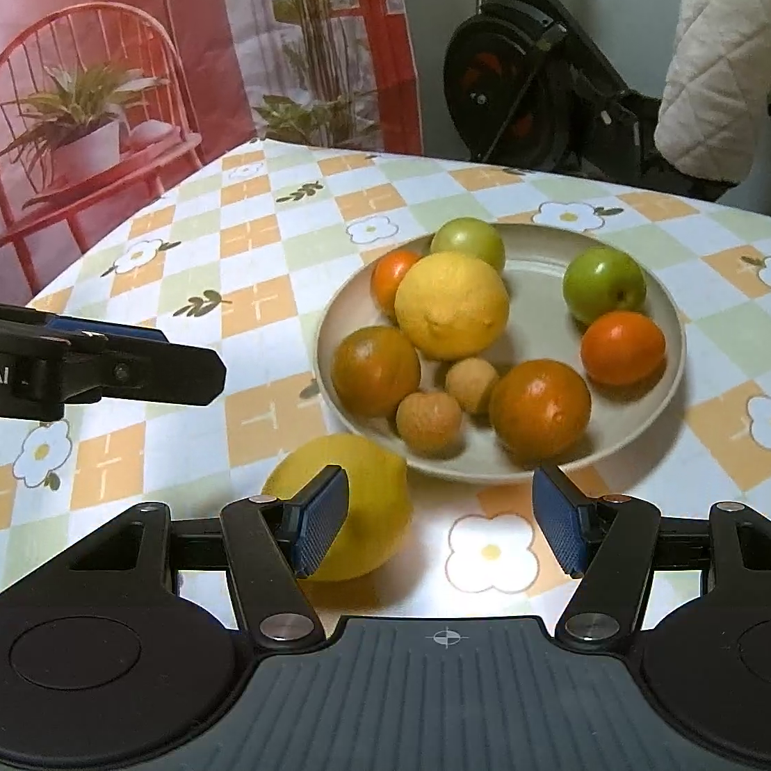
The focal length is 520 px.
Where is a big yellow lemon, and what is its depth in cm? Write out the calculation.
Location: (452, 306)
Edge pixels: (411, 264), (492, 345)
Size in the image = √((492 - 411)² + (345 - 264)²) = 115 px
Physical size ≈ 5.7 cm
Distance = focal length × physical size / size in the image = 520 × 5.7 / 115 = 25.8 cm
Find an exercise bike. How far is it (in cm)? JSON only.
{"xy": [534, 90], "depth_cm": 112.6}
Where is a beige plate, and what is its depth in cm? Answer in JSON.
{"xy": [670, 313], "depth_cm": 26.6}
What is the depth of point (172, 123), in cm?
83.2
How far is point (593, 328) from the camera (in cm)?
25.5
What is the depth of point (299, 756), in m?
0.036
